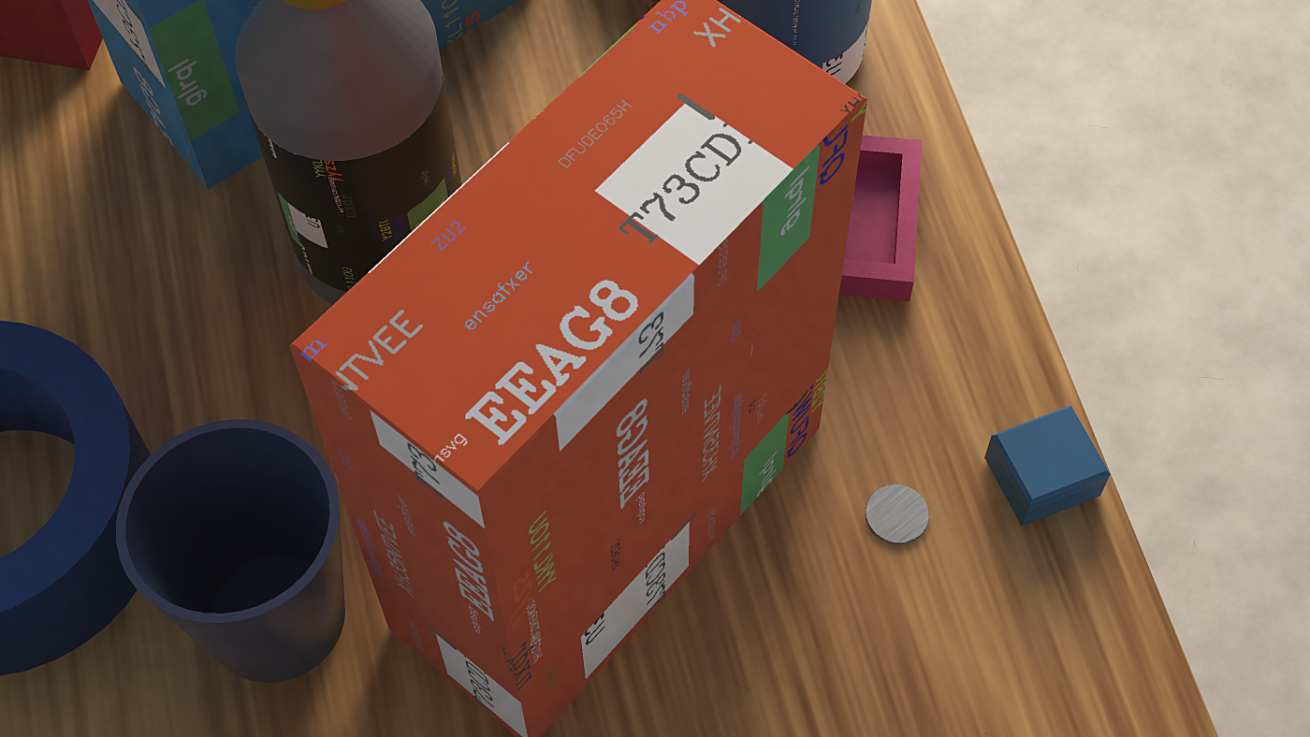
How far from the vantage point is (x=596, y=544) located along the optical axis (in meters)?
0.567

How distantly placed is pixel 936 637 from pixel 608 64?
24.3 centimetres

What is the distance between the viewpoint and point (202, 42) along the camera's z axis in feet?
2.251

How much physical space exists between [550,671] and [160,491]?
136 millimetres

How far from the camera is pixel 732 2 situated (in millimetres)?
720

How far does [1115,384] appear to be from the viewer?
1501mm

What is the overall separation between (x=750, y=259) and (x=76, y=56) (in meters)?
0.366

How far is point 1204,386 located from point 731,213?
1.074m

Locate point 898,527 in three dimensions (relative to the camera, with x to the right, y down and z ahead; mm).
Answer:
(85, 55, 677)

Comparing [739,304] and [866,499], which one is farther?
[866,499]

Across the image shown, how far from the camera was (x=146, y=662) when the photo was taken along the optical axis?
25.87 inches

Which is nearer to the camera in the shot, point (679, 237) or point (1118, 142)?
point (679, 237)

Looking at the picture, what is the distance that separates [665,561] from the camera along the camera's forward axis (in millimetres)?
638

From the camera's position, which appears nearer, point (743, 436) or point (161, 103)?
point (743, 436)

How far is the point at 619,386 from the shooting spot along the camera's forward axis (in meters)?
0.503

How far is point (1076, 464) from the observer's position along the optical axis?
668 millimetres

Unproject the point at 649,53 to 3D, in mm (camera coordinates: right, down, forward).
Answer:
(-1, -86, 532)
